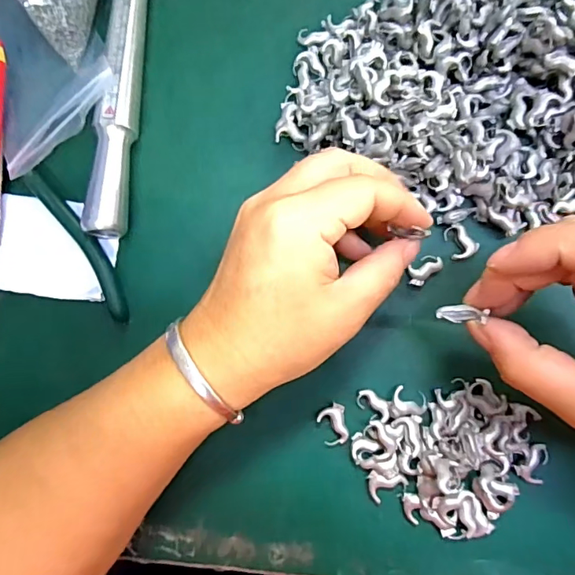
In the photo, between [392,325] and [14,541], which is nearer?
[14,541]

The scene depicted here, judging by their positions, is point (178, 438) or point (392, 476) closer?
point (178, 438)

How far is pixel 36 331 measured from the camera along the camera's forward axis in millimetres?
278

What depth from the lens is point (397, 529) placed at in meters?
0.252

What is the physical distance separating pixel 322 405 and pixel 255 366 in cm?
8.0

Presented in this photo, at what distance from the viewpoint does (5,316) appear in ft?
0.909

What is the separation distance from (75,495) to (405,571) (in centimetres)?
16.9

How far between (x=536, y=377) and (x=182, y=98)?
0.238 m

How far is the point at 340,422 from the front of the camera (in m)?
0.257

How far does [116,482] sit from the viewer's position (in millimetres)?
202

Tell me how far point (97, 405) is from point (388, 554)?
16.7 centimetres

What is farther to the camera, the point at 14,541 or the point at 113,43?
the point at 113,43

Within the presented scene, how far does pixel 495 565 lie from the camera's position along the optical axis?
24.8 centimetres

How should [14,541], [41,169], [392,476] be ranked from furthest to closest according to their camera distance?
[41,169]
[392,476]
[14,541]

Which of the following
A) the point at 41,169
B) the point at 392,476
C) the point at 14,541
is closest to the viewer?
the point at 14,541

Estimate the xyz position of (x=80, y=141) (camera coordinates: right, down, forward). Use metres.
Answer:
(-0.123, -0.086, 0.285)

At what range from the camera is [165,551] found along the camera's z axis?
0.847 feet

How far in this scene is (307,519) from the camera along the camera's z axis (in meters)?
0.255

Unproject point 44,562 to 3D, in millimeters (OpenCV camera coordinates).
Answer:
(-102, 116, 202)

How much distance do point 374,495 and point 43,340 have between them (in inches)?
8.00

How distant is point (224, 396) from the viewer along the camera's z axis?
0.652 ft

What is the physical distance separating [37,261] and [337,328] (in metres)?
0.197

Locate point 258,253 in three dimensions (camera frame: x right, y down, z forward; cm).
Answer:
(-1.1, -1.3, 18.7)
